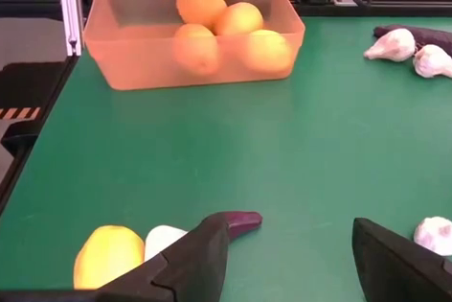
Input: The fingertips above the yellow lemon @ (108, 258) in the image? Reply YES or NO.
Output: YES.
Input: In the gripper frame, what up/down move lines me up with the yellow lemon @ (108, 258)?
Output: 3in down.
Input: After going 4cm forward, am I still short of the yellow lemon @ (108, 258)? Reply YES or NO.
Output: YES.
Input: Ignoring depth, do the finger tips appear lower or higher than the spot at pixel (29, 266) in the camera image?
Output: Higher.
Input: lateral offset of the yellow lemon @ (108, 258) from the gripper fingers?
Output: 5in to the left.
